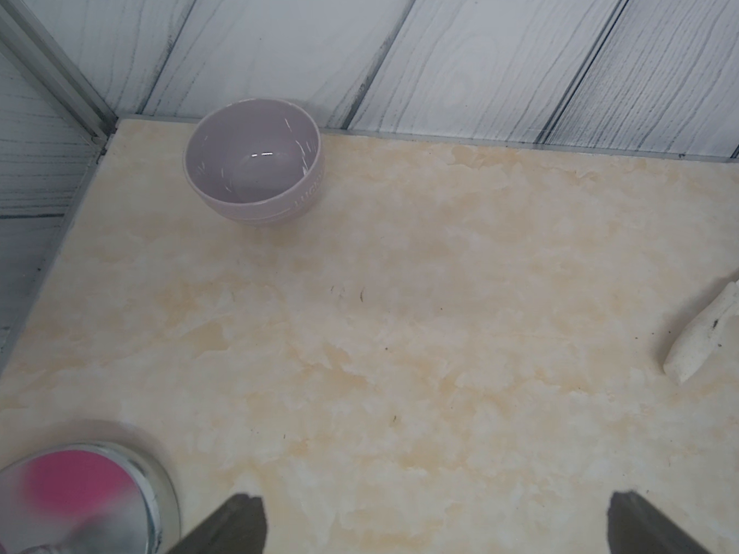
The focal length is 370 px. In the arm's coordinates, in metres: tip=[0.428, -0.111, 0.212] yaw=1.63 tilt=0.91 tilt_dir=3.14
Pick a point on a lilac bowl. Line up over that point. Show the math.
Lilac bowl: pixel (253, 159)
Going straight down, the gripper lands at: (397, 476)
Offset right in the picture ≈ -0.145 m
Offset up in the picture ≈ 0.261 m
Picture right, in the arm's axes = (cos(yaw), sin(yaw)) = (cos(1.63), sin(1.63)) = (-0.059, 0.998)
Picture up, in the arm's axes = (-sin(yaw), cos(yaw)) = (-0.998, -0.059)
Move = offset right * picture right + offset up * picture up = -0.145 * (-0.059, 0.998) + 0.261 * (-0.998, -0.059) = (-0.252, -0.160) m
Goal = tip + move = (0.428, -0.111) + (-0.252, -0.160) = (0.176, -0.271) m
Length of the move = sqrt((-0.252)^2 + (-0.160)^2) = 0.299 m
Lined up before the move (within 0.02 m)? 0.299 >= 0.02, so no
